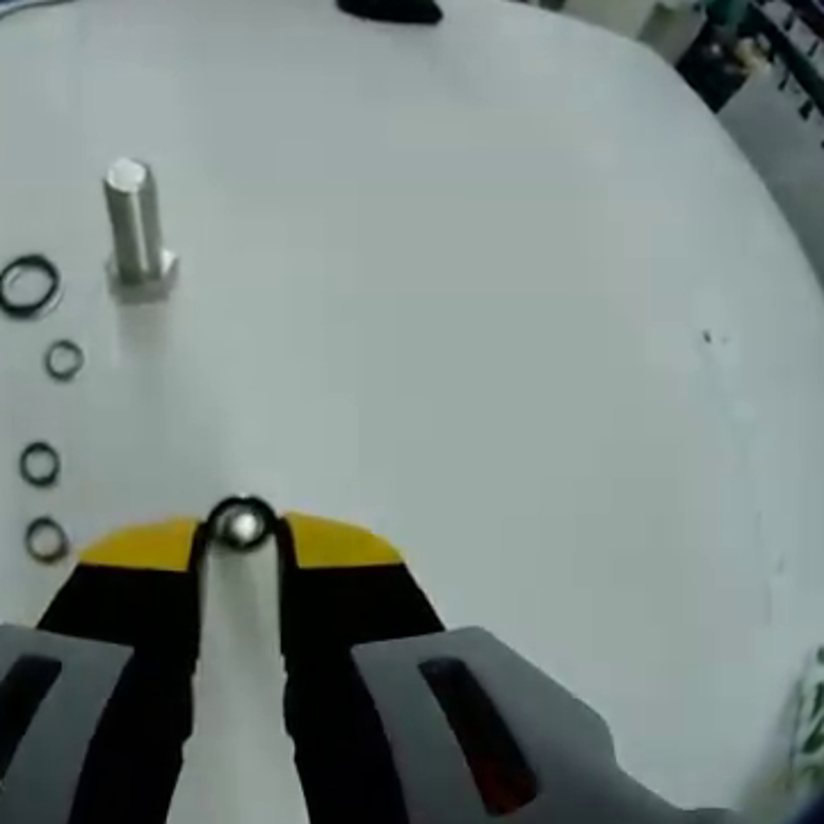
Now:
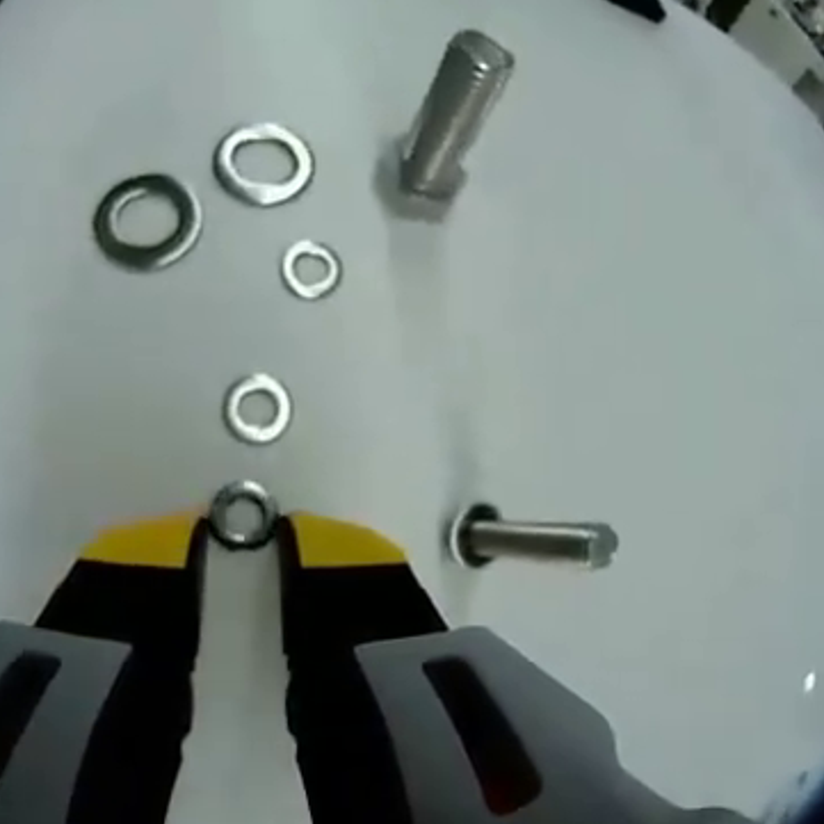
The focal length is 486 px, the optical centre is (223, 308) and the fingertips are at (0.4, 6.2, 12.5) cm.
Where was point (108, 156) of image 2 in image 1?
out of view
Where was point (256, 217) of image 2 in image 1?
[26, 328]
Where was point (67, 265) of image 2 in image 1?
out of view
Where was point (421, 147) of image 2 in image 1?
[122, 250]
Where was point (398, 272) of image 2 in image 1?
[130, 348]
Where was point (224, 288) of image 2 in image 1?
[10, 385]
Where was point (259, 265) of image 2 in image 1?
[30, 363]
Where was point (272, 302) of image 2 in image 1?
[42, 389]
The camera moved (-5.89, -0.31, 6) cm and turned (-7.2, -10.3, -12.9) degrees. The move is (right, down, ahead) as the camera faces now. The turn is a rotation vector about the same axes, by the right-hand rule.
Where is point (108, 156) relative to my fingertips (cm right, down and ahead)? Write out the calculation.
Match in image 1: out of view, so can't triangulate
Depth by eye ≈ 17.0 cm
Right of the camera ≈ -4.3 cm
Down from the camera ≈ -5.6 cm
Offset = (right, down, depth) − fingertips = (-4.3, -5.6, 17.0) − (0.4, 6.2, 12.5) = (-4.7, -11.8, 4.5) cm
Would closing now pinch that exact spot? no
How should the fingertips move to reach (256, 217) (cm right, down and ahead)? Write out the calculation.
Match in image 1: (26, 328)
Lens distortion: too large to triangulate
Depth by eye ≈ 15.8 cm
Right of the camera = (x − centre x) × depth / focal length = (256 − 223) × 15.8 / 486 = 1.1 cm
Down from the camera = (y − centre y) × depth / focal length = (217 − 308) × 15.8 / 486 = -3.0 cm
Offset = (right, down, depth) − fingertips = (1.1, -3.0, 15.8) − (0.4, 6.2, 12.5) = (0.7, -9.2, 3.3) cm
Would closing now pinch that exact spot? no
